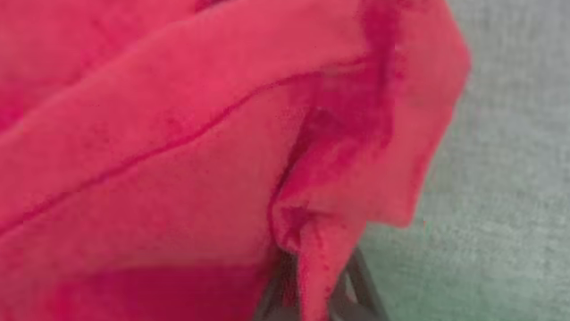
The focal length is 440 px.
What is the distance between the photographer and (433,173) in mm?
111

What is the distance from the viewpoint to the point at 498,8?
0.12 meters

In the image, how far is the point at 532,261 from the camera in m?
0.10

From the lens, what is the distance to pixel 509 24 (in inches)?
4.75

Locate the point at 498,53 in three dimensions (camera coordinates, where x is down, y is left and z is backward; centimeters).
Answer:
(-2.9, -5.9, -11.9)

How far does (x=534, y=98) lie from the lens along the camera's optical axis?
0.374 ft

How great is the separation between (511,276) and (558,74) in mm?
56

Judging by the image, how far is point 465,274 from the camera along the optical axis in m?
0.10

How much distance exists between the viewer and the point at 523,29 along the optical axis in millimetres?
120

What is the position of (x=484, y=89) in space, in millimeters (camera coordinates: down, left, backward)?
(-19, -54, -116)

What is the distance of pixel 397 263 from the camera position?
0.11 metres

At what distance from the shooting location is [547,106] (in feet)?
0.37

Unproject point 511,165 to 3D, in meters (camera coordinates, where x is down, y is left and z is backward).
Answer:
(0.001, -0.058, -0.110)
